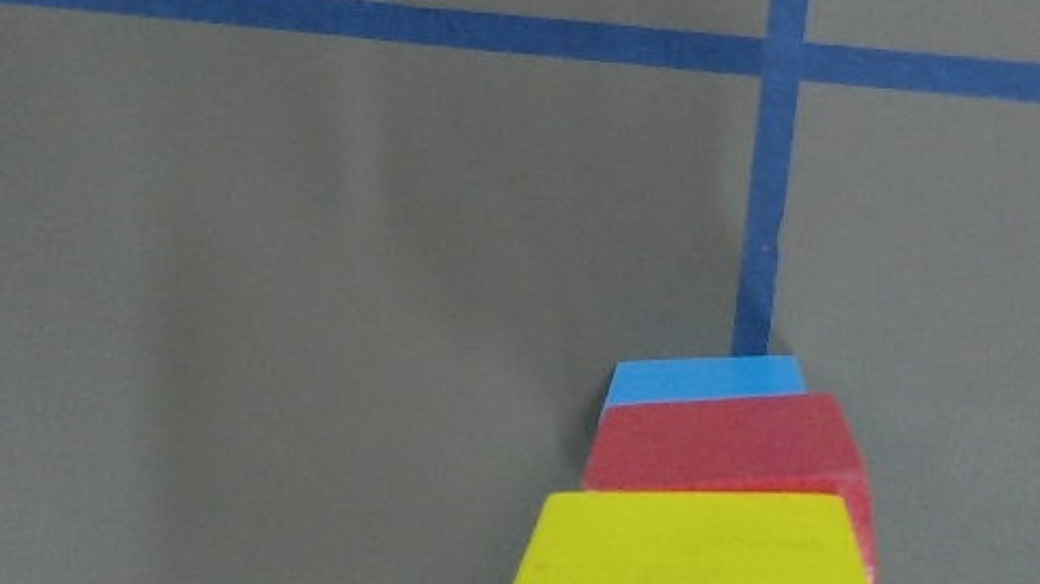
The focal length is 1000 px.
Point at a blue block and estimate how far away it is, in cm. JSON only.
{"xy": [718, 376], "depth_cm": 25.9}
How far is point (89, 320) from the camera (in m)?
0.28
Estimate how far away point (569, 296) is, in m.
0.27
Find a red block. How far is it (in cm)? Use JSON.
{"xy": [812, 447], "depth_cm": 19.8}
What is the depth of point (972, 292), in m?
0.27
